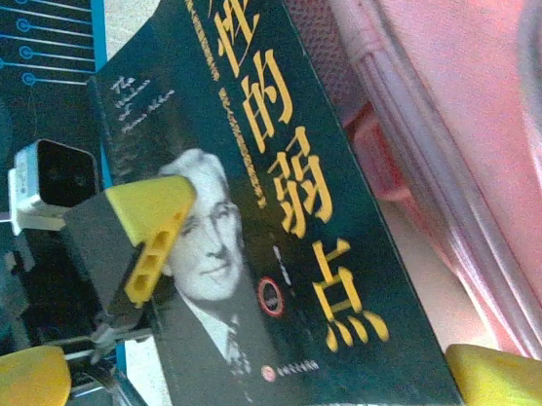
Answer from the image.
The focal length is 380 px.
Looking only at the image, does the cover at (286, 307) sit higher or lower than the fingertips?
The cover at (286, 307) is higher in the image.

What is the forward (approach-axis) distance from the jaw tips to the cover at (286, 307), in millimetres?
46 millimetres from the fingertips.

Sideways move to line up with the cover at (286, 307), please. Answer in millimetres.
13 millimetres right.

